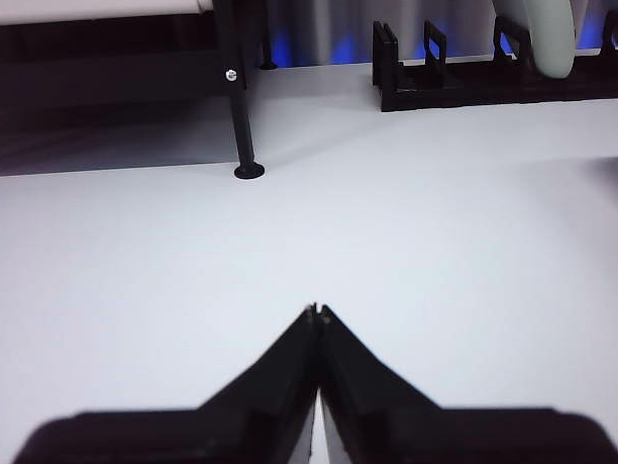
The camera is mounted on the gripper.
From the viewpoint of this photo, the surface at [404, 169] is 0.423 metres away.
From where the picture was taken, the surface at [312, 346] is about 0.108 metres away.
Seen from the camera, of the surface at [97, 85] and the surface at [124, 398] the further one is the surface at [97, 85].
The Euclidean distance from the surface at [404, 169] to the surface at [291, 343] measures 0.341 metres.
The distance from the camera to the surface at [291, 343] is 0.105 metres.
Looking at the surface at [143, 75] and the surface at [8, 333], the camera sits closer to the surface at [8, 333].
